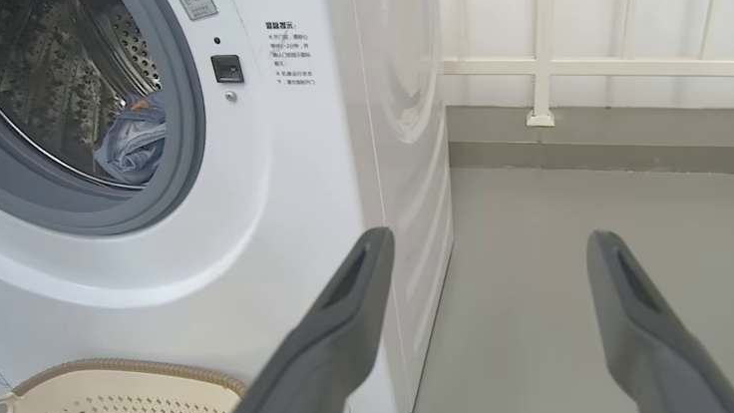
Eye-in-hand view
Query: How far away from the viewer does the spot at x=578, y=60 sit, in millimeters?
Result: Approximately 1022 mm.
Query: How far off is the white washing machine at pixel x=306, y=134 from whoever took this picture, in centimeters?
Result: Roughly 38.3 cm from the viewpoint.
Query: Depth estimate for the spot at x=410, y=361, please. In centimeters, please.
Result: Maybe 58.8 cm.
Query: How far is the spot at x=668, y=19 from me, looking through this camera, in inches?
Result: Depth: 37.9 in.
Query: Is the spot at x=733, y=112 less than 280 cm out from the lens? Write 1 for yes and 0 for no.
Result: 1
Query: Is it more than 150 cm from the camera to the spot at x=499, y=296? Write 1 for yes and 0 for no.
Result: 0
